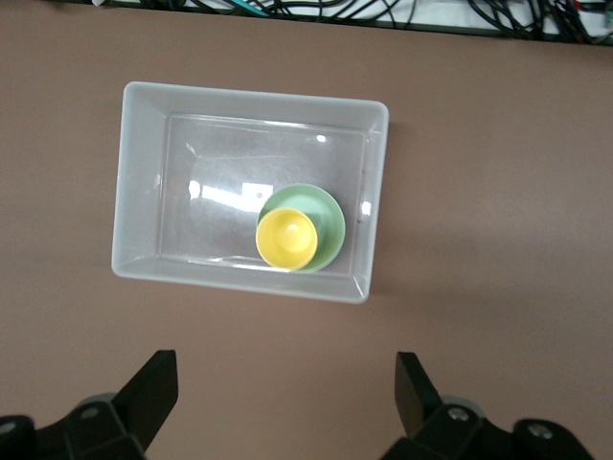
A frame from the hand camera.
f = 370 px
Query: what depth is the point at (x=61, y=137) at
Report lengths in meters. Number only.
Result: 0.549
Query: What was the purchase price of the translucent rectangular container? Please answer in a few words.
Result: The photo cannot show this.
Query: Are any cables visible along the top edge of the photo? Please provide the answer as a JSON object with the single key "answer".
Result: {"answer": "yes"}
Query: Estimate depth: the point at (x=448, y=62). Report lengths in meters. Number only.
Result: 0.521
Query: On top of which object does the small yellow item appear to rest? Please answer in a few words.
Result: The light green bowl.
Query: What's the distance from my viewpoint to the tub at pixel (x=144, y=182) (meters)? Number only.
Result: 0.506
